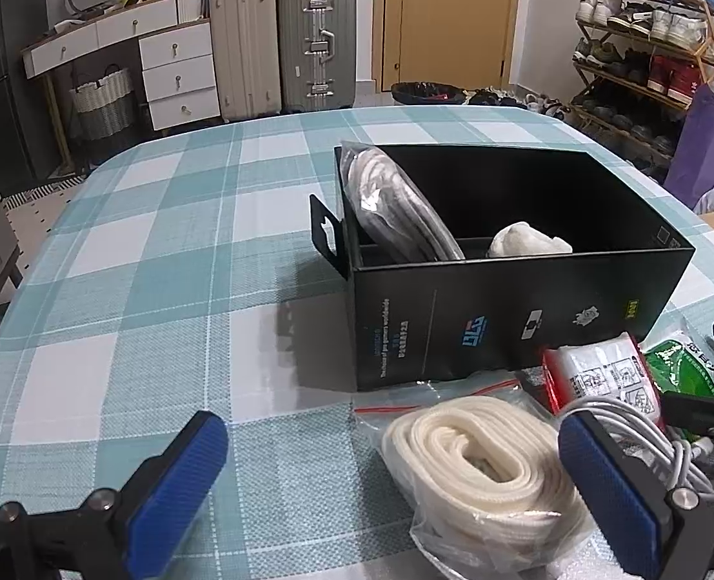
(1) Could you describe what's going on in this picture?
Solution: A gripper with blue pads is held over a table covered with a teal-and-white checked cloth, where an open black box holds a bagged pale bundle and a crumpled white item. In front of the box are a clear bag with a cream-coloured coil, a red-edged white packet, a green packet and a light-coloured cable. Behind the table are suitcases, a white-drawered desk, a wooden door and a rack of shoes.
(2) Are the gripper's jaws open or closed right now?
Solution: The gripper is open, with its two blue pads spread well apart.
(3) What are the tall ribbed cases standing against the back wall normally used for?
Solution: They look like suitcases, which are used for carrying clothes and belongings when travelling.
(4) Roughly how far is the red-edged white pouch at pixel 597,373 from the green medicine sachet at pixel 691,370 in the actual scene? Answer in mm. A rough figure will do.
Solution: 77 millimetres
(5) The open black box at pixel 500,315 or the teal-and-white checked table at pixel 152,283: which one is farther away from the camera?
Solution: the teal-and-white checked table
